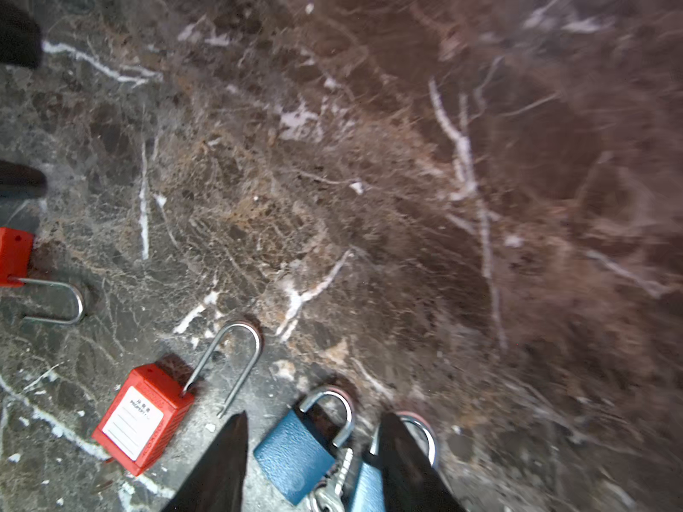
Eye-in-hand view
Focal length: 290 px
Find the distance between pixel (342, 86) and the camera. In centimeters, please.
20.9 centimeters

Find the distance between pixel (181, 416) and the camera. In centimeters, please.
17.0 centimeters

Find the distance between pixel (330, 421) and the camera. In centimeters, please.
17.7 centimeters

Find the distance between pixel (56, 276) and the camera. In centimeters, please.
19.3 centimeters

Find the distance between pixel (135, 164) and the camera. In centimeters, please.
20.5 centimeters

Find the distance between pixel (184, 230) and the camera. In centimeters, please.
19.6 centimeters

